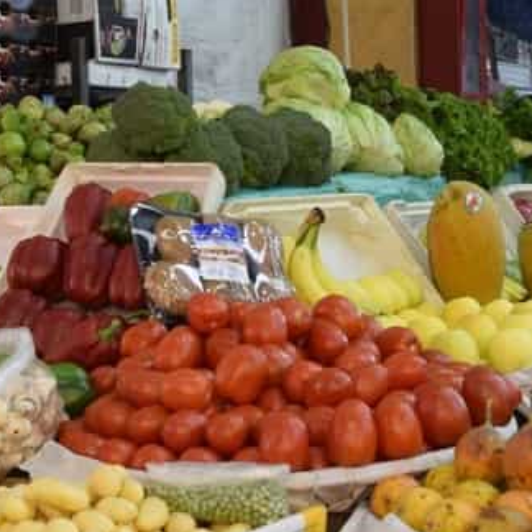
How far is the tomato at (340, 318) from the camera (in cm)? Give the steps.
Edge pixels: (316, 302), (364, 330)
True size ~ 12.8 cm
Apparent size = sqrt((364 - 316)**2 + (330 - 302)**2) = 56 px
Focal length ~ 1290 px
Depth = focal length * true size / apparent size = 1290 * 12.8 / 56 = 294.9 cm
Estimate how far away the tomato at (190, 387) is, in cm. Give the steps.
Edge pixels: (161, 390), (213, 390)
True size ~ 10.9 cm
Apparent size = 213 - 161 = 52 px
Depth = focal length * true size / apparent size = 1290 * 10.9 / 52 = 270.4 cm
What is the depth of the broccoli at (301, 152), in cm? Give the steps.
Edge pixels: (298, 110), (298, 187)
True size ~ 26.8 cm
Apparent size = 187 - 110 = 77 px
Depth = focal length * true size / apparent size = 1290 * 26.8 / 77 = 449.0 cm
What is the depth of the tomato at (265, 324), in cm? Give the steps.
Edge pixels: (242, 324), (287, 324)
True size ~ 10.0 cm
Apparent size = 287 - 242 = 45 px
Depth = focal length * true size / apparent size = 1290 * 10.0 / 45 = 286.7 cm
